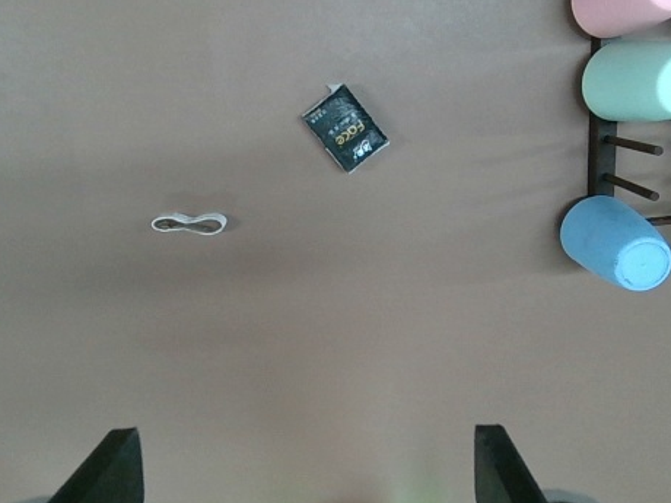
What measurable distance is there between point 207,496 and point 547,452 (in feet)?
1.414

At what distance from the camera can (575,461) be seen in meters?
0.712

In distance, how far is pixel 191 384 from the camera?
0.674 metres

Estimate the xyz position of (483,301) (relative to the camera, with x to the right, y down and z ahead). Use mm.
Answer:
(169, 56, 641)

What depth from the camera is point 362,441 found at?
700 millimetres

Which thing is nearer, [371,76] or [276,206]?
[371,76]

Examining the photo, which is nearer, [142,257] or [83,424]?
[142,257]

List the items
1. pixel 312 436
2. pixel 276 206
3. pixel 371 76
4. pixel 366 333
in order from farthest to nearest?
pixel 312 436
pixel 366 333
pixel 276 206
pixel 371 76

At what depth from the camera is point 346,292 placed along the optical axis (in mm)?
637

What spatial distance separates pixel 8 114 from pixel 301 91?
299 millimetres

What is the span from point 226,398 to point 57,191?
301 mm

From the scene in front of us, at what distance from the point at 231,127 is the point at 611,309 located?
0.473m

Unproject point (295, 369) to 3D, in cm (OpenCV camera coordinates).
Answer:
(-4.6, 13.8, 66.8)

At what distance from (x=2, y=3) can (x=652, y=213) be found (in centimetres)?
70.5

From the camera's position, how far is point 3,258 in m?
0.621

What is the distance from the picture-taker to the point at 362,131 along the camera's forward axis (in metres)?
0.568

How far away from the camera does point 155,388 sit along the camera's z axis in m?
0.675

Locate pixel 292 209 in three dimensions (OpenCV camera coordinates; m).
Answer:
(-0.046, -0.046, 0.606)

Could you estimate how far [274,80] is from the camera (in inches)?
22.16

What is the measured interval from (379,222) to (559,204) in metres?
0.196

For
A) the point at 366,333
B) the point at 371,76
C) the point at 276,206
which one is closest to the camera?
the point at 371,76

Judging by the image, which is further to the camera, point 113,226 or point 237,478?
point 237,478

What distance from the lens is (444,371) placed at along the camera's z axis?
66.9 centimetres
